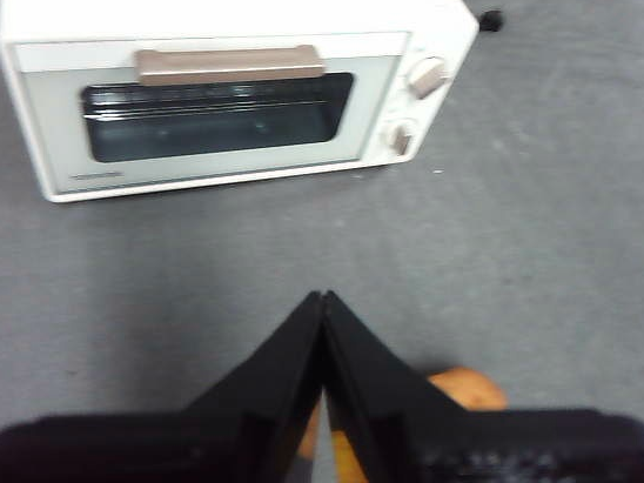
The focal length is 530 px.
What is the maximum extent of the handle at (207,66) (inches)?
About 5.2 inches.
